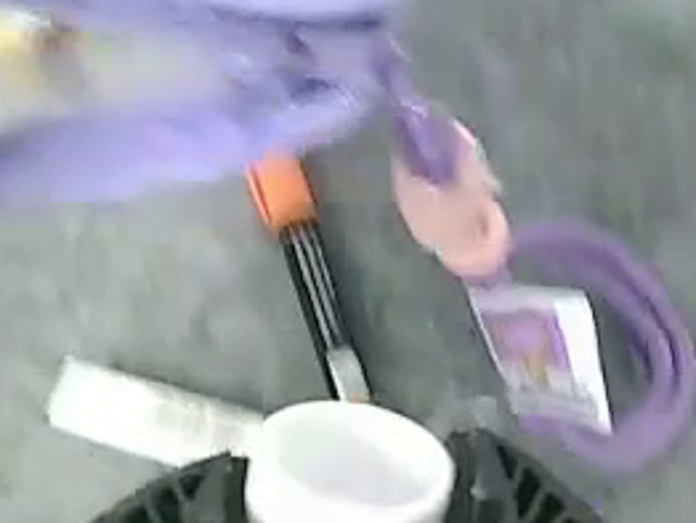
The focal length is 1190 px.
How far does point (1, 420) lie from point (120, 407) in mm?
45

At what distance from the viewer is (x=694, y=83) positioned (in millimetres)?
301

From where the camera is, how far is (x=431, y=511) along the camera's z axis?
12.1cm

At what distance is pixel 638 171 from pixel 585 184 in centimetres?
1.4

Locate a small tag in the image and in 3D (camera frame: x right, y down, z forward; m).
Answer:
[537,362], at (0.046, 0.024, 0.286)

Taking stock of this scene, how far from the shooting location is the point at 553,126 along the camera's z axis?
0.308 m

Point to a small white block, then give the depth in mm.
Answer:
(155,415), 296 mm

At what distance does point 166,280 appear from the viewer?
32.6 cm

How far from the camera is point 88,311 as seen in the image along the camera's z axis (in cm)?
32.9

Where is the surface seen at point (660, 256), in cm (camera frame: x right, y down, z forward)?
(7.6, -0.1, 28.9)

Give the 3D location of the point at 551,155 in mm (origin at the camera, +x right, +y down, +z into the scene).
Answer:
(52, -27, 306)

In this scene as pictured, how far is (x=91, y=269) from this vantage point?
0.333 m

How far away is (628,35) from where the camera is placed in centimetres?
31.1

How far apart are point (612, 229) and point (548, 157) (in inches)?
1.02

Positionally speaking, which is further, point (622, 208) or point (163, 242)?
point (163, 242)

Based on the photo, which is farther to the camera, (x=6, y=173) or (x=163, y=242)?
(x=163, y=242)

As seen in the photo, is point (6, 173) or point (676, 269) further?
point (676, 269)

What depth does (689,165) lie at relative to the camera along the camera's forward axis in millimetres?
294

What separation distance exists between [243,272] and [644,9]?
0.126 meters

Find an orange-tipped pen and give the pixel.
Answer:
(314, 274)

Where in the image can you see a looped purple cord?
(654, 346)
